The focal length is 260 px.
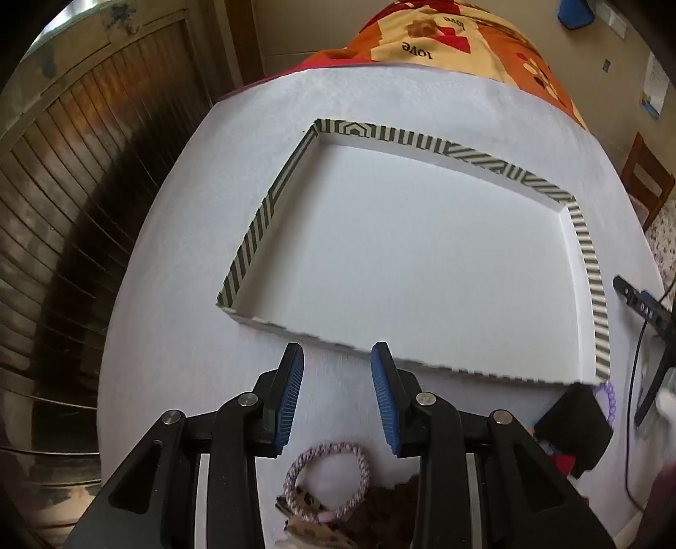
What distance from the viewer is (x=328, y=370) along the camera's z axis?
0.582 feet

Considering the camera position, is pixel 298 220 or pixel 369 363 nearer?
pixel 369 363

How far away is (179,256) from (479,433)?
0.259 metres

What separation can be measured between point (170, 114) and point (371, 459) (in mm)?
570

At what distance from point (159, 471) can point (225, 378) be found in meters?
0.140

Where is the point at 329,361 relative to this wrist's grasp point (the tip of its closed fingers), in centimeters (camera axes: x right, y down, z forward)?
(-0.6, 2.1, 4.9)

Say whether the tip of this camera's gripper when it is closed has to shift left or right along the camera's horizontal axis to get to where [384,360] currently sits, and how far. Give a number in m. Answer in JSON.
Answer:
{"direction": "right", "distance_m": 0.019}

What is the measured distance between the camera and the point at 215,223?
230 mm

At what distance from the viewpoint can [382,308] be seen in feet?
0.639

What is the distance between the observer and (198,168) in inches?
10.33

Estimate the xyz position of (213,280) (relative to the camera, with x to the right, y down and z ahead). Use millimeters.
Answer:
(-107, -3, 206)

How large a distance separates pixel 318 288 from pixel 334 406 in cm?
9.0

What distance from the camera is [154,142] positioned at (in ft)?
1.023

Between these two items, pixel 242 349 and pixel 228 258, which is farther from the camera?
pixel 228 258

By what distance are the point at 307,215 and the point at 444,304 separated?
14.1 centimetres

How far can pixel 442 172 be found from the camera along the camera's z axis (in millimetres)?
256

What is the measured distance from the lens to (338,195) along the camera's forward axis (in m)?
0.240

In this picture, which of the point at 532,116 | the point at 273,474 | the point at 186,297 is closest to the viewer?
the point at 273,474

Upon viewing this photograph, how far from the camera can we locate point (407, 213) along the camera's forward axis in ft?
0.760

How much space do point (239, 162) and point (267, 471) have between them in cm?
30.7

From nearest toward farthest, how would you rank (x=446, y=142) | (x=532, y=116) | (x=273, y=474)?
1. (x=273, y=474)
2. (x=446, y=142)
3. (x=532, y=116)

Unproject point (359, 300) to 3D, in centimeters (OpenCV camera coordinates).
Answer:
(1.7, 1.3, 19.8)

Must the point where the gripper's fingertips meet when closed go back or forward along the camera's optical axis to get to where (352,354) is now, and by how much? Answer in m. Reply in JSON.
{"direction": "forward", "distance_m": 0.048}

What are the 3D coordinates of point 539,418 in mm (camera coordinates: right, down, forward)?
(176, 118, 152)

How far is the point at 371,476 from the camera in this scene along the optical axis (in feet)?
0.471

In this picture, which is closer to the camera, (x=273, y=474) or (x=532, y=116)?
(x=273, y=474)

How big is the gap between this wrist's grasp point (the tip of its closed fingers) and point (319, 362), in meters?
0.055
